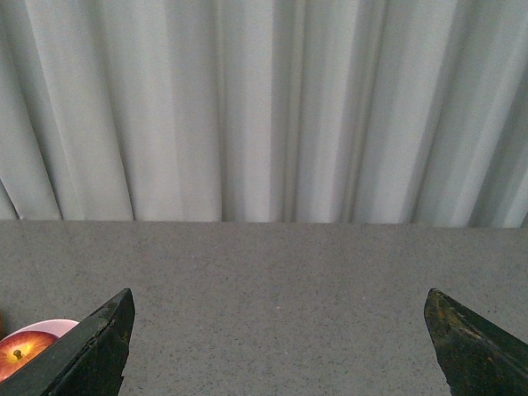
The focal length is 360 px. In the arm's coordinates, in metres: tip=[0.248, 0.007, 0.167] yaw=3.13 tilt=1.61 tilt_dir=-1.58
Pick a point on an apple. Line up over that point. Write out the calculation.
Apple: at (20, 347)
Going straight down, the gripper lands: below the picture
Gap right in the picture: about -0.240 m
Gap up in the picture: about 0.173 m
Picture right, in the arm's axes = (cos(yaw), sin(yaw)) = (cos(3.13), sin(3.13)) = (-1.000, 0.012)
Picture up, in the arm's axes = (-sin(yaw), cos(yaw)) = (-0.012, -1.000)
Move = gap right * picture right + gap up * picture up = -0.240 * (-1.000, 0.012) + 0.173 * (-0.012, -1.000) = (0.238, -0.176) m
New position = tip + move = (0.248, 0.007) + (0.238, -0.176) = (0.486, -0.169) m
Distance to move = sqrt(0.238^2 + (-0.176)^2) = 0.296 m
Lined up to begin with (within 0.02 m)? 0.296 >= 0.02, so no
